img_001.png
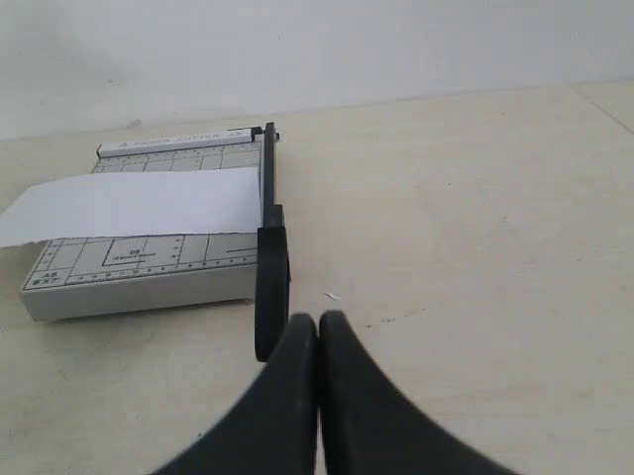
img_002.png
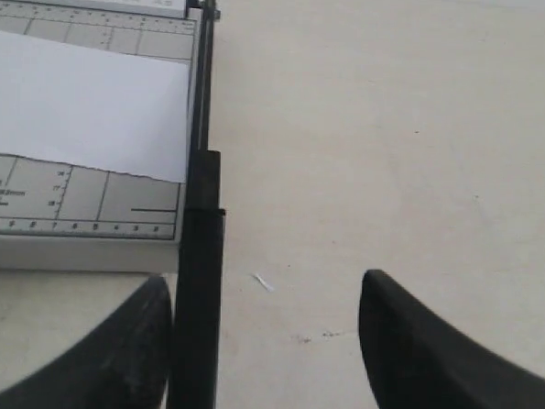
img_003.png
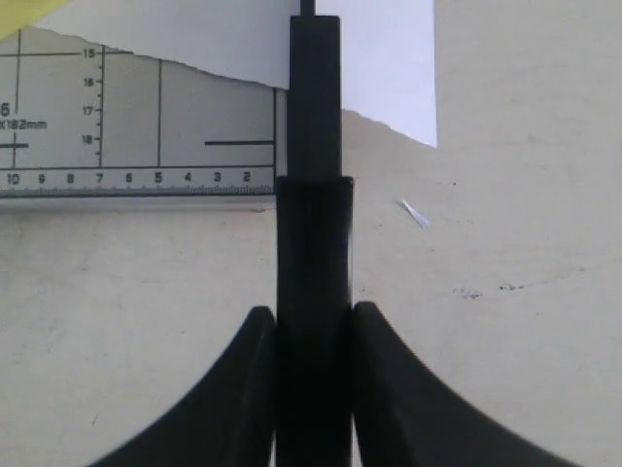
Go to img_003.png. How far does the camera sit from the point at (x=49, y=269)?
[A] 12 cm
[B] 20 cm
B

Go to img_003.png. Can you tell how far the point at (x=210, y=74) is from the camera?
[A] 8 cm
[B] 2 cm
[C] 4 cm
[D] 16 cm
D

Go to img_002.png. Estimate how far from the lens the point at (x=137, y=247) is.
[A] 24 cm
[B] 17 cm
A

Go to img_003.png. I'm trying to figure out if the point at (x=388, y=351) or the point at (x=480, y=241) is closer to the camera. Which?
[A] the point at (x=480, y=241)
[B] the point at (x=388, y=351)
B

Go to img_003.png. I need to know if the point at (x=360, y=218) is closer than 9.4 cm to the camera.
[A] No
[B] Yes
A

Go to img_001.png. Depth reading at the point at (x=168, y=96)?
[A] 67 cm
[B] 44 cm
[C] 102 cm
A

